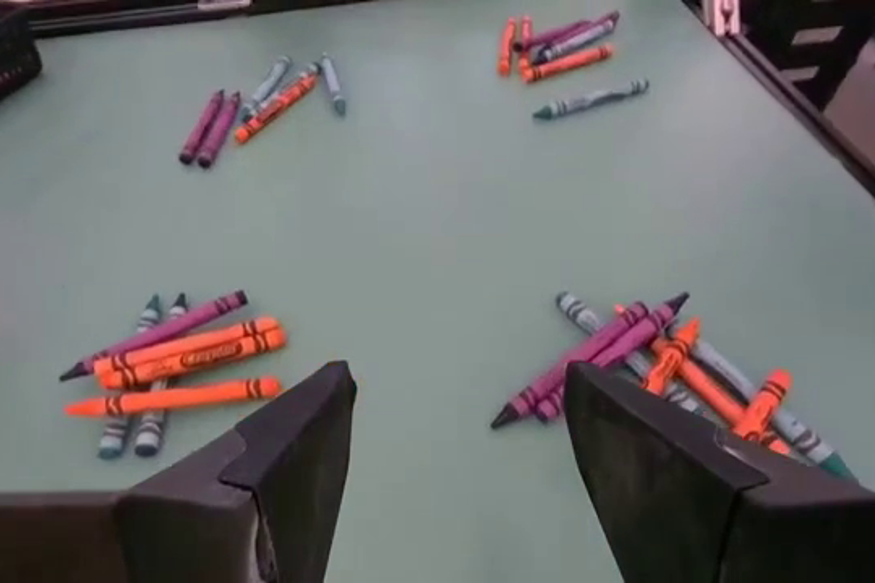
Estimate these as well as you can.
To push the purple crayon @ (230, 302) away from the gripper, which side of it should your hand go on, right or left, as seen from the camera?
right
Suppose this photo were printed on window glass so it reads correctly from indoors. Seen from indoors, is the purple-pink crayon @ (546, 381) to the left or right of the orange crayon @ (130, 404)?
right
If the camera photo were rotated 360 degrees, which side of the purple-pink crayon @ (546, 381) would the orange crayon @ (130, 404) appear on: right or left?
left
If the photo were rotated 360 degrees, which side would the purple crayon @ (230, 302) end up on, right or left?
left
